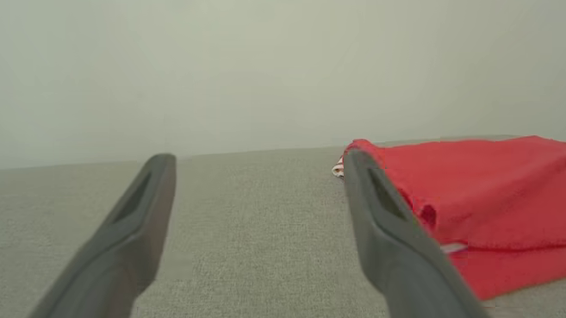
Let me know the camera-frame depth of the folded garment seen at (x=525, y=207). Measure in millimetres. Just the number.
278

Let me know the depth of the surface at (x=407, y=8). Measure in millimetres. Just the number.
554

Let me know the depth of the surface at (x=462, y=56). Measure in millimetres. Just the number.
578

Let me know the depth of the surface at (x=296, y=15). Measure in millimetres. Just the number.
558

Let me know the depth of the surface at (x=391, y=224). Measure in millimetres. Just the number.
85

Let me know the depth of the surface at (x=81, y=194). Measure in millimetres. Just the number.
394

